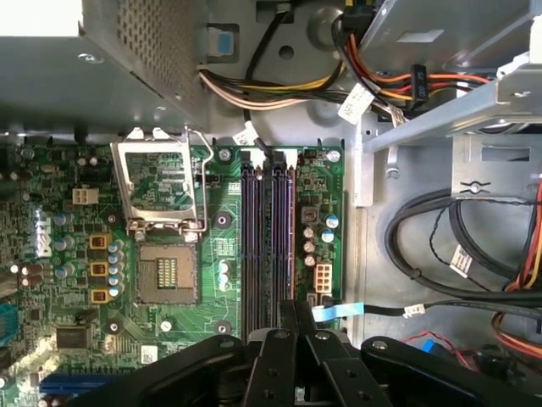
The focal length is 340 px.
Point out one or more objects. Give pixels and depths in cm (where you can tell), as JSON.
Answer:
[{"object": "bluish strip", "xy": [284, 238], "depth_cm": 21.8}, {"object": "black cables", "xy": [437, 255]}, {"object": "small white plug", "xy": [322, 276], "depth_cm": 21.6}, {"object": "square chip socket", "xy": [165, 271], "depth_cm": 22.6}]

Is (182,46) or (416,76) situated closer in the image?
(182,46)

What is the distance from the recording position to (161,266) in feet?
0.740

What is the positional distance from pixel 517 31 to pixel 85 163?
247 mm

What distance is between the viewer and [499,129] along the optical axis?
183 mm

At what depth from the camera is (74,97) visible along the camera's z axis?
0.450ft

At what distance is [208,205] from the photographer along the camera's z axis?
0.224 m

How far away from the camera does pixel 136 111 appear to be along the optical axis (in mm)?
160

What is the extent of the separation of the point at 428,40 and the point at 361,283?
159 mm

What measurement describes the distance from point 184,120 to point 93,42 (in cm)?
10.0

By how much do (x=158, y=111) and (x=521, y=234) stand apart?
0.254 meters

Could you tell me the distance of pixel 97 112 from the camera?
0.165 meters

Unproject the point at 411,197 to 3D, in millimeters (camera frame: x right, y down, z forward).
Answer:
(99, -7, 237)

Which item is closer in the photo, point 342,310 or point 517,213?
point 342,310

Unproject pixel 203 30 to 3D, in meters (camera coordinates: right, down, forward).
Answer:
(-0.044, -0.114, 0.213)

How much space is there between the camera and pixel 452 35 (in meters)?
0.160

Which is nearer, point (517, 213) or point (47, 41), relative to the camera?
point (47, 41)

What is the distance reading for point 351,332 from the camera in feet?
0.787
